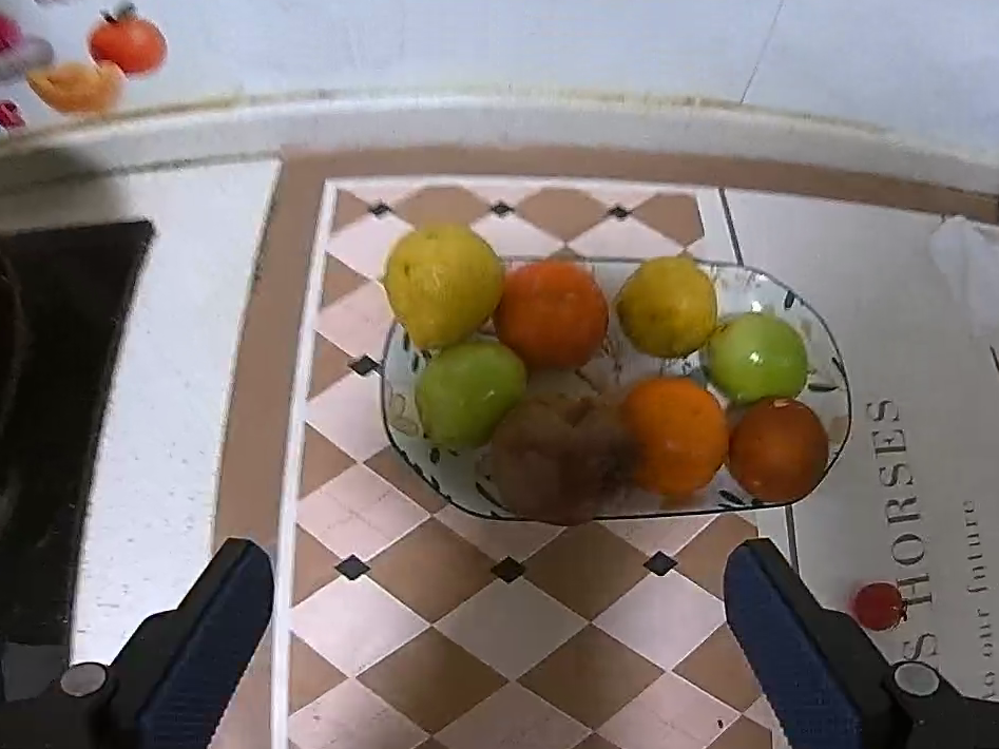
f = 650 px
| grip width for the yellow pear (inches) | 2.4 |
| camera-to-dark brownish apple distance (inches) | 11.1 |
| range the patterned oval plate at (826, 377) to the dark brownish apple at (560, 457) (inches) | 7.6 |
